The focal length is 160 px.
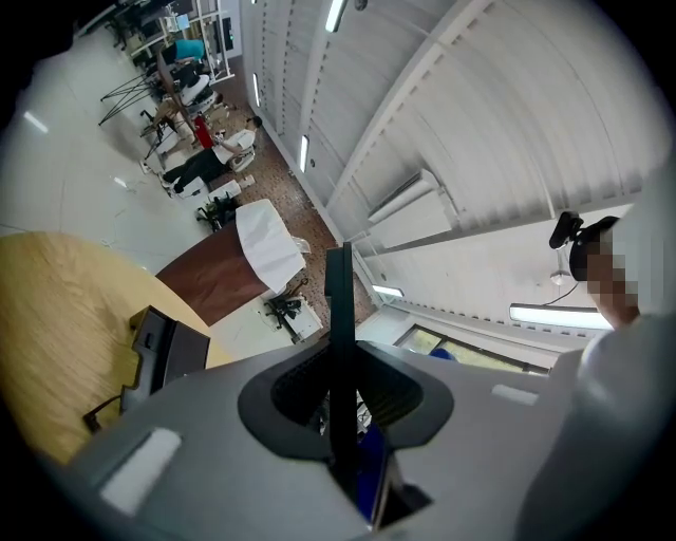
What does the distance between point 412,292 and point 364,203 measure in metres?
2.26

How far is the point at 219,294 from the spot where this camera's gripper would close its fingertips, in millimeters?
850

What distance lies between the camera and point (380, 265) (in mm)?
3952

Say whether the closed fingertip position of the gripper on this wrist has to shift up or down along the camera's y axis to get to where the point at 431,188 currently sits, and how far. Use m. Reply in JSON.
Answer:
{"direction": "up", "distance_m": 0.913}

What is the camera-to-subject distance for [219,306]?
0.70 metres

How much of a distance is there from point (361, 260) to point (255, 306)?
2.98 metres

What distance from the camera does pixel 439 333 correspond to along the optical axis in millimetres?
2849

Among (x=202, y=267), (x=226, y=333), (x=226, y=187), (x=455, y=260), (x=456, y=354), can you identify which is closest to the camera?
(x=202, y=267)

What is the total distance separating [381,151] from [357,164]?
613 mm

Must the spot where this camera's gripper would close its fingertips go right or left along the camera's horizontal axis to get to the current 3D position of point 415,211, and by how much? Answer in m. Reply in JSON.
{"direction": "right", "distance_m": 0.960}

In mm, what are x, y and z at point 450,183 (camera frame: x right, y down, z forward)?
(1279, -953, 1515)

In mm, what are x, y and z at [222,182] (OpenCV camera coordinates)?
(-3254, -2295, 3514)

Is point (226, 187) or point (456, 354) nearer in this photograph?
point (456, 354)

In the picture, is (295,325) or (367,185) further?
(295,325)

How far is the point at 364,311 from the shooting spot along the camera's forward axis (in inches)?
180.17

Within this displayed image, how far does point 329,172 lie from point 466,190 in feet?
10.17

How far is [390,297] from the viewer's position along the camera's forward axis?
4.51 m

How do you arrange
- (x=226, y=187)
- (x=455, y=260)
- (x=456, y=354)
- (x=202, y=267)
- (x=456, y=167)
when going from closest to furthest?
(x=202, y=267), (x=456, y=167), (x=455, y=260), (x=456, y=354), (x=226, y=187)

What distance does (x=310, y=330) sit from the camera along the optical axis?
383.4 centimetres

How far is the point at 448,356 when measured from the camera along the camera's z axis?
4.04 inches

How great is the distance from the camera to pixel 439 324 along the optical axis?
2725mm

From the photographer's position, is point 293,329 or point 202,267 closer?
point 202,267

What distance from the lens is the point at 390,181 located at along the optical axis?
2289 millimetres

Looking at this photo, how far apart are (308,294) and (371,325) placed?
192.7 centimetres

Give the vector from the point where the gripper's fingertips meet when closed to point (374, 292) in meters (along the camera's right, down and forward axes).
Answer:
(1.014, 0.752, 4.551)

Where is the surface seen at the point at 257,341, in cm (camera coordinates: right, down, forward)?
(-121.7, 112.5, 205.1)

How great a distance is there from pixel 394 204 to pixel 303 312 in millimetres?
3080
